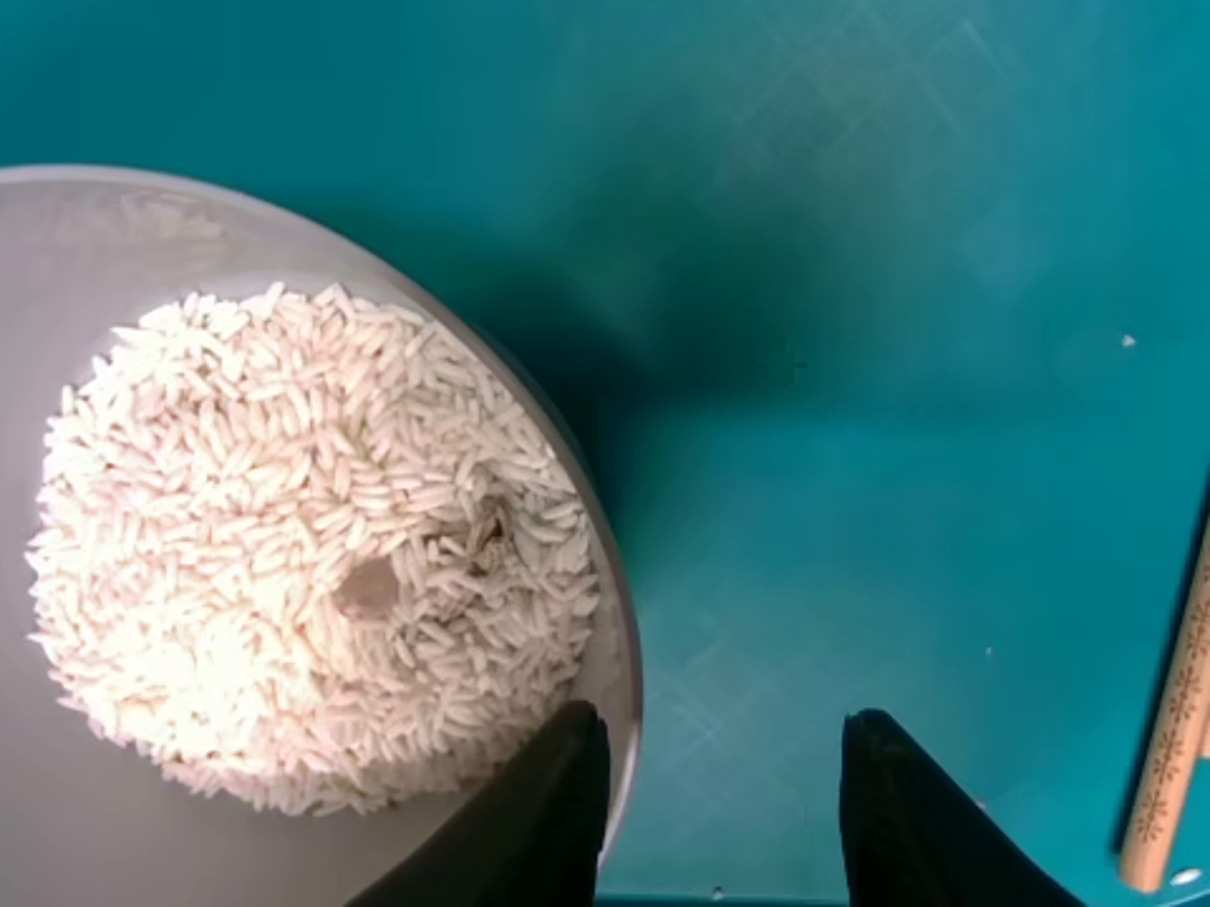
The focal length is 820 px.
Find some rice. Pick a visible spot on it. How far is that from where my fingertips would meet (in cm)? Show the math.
Where the fingertips would meet: at (721, 745), depth ≈ 9.5 cm
Rice: at (291, 439), depth ≈ 13.2 cm
Ahead = object depth − fingertip depth = 13.2 − 9.5 = 3.7 cm
Right of the fingertips ≈ -7.0 cm
Down from the fingertips ≈ -3.6 cm
Total distance = √(ahead² + right² + down²) = √(3.7² + (-7.0)² + (-3.6)²) = 8.7 cm
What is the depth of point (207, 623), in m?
0.13
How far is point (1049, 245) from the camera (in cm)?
13.5
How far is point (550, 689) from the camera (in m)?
0.14
